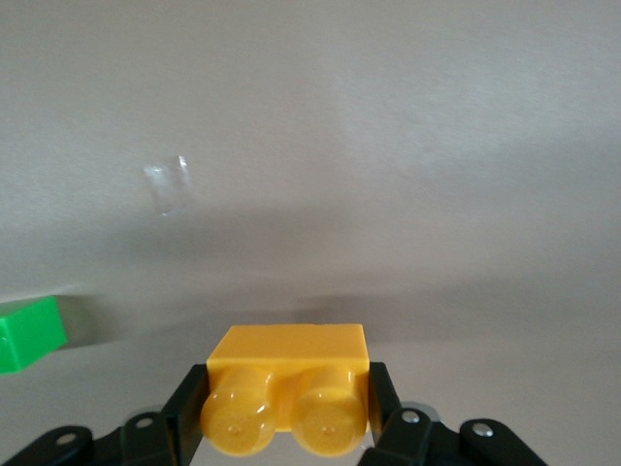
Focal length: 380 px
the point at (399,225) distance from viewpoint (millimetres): 219
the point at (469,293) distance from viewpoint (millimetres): 225
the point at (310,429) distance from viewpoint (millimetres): 127
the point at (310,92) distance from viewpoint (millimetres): 208
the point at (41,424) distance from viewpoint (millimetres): 243
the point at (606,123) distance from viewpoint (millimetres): 208
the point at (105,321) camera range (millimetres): 231
